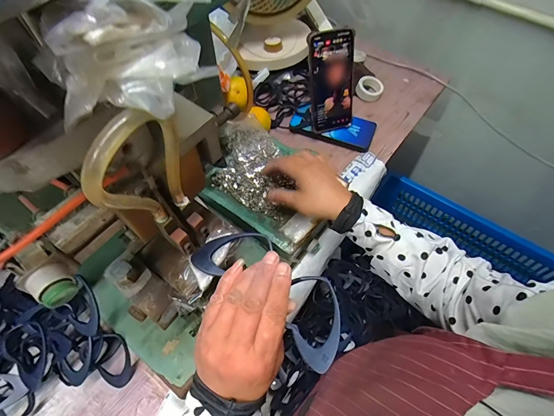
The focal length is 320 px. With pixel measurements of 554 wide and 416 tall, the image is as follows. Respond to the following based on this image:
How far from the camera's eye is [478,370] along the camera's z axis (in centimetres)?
24.3

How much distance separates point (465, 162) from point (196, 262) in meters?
1.09

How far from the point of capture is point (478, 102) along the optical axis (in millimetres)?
938

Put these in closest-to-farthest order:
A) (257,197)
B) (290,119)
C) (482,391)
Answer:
(482,391) < (257,197) < (290,119)

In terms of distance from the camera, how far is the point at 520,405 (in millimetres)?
209

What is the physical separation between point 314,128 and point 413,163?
0.74 meters

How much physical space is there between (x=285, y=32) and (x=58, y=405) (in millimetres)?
736

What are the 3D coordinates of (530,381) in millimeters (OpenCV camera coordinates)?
(171, 117, 213)

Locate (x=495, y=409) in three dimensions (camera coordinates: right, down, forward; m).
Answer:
(0.148, 0.137, 0.215)

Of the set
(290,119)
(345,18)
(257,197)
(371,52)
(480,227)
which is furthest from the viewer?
(345,18)

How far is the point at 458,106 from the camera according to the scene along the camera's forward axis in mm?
853

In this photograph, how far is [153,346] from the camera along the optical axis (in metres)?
0.39

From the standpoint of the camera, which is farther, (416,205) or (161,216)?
(416,205)

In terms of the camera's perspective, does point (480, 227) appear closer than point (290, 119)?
No

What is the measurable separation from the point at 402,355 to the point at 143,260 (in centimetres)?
25.9

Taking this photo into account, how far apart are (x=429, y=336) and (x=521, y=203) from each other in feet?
3.62

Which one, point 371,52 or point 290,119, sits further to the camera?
point 371,52

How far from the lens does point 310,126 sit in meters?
0.60

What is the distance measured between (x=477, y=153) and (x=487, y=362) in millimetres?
956

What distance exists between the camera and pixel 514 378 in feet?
0.73

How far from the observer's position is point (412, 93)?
70.2 centimetres

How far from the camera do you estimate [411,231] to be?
38.8 centimetres

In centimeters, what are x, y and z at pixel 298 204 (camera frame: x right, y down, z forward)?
(2.8, -0.5, 41.0)
